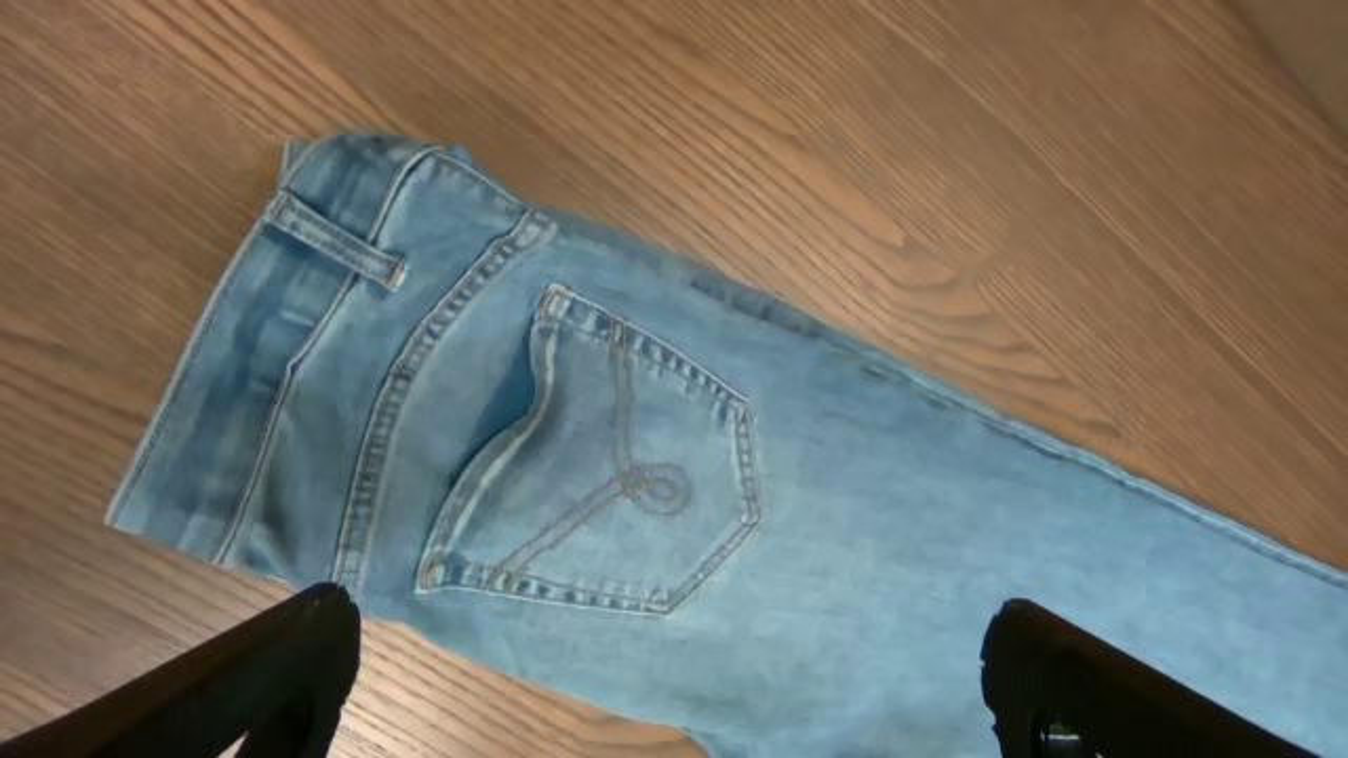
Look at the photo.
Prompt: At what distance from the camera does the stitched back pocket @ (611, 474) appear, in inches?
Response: 13.5 in.

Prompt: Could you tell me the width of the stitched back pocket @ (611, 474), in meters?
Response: 0.136 m.

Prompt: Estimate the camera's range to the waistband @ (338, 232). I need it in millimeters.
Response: 307 mm.

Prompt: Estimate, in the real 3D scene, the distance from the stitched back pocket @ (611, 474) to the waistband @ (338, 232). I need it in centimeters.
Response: 16.9 cm.

